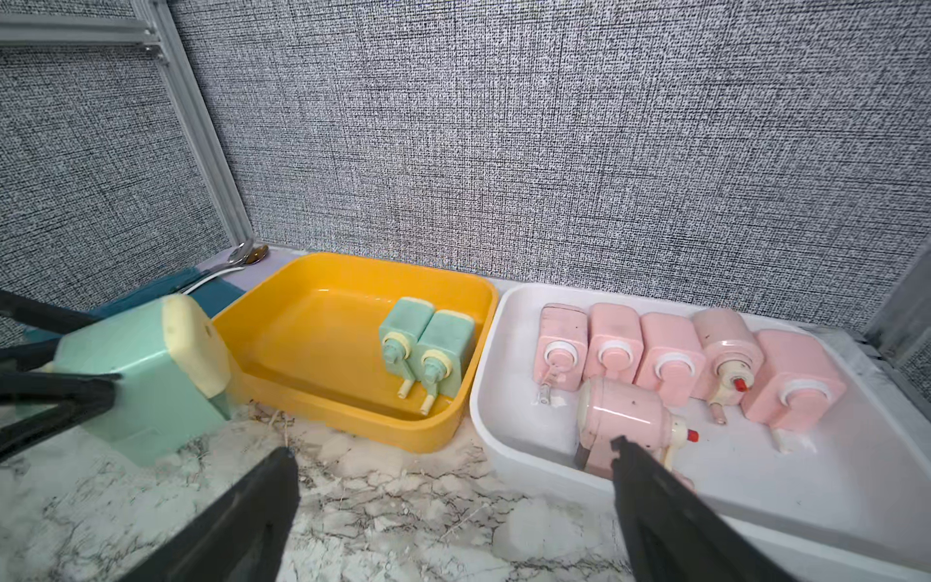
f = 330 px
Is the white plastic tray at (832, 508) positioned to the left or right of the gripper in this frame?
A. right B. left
A. right
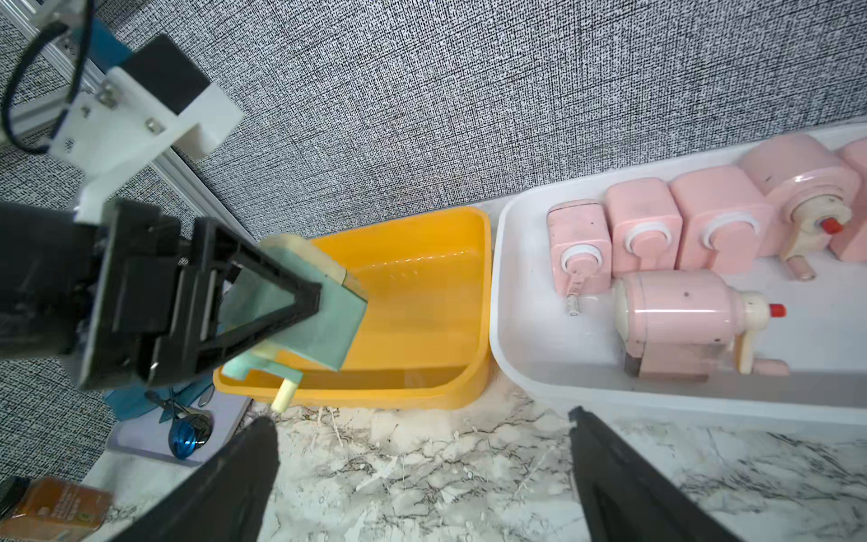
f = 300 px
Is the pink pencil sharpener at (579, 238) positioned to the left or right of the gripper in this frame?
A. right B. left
A. right
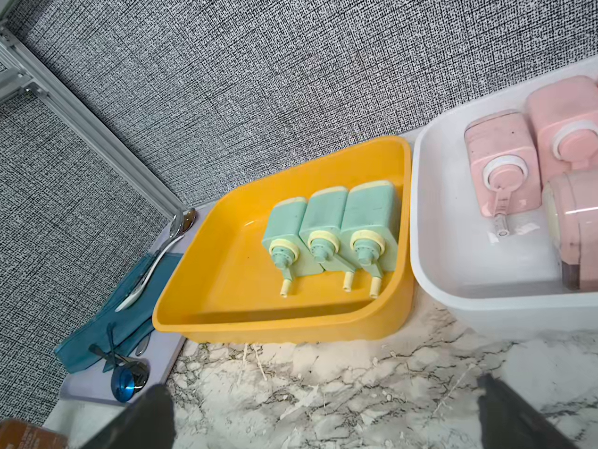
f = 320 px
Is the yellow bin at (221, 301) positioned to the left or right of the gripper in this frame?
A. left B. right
A. left
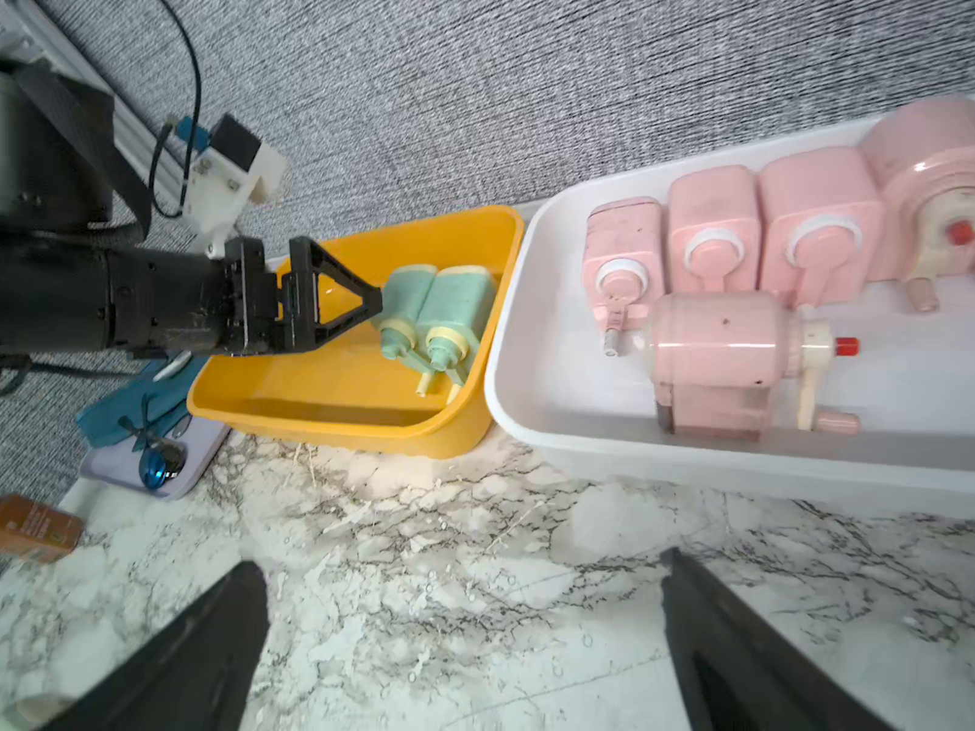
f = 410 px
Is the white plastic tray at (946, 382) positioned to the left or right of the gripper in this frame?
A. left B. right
B. right
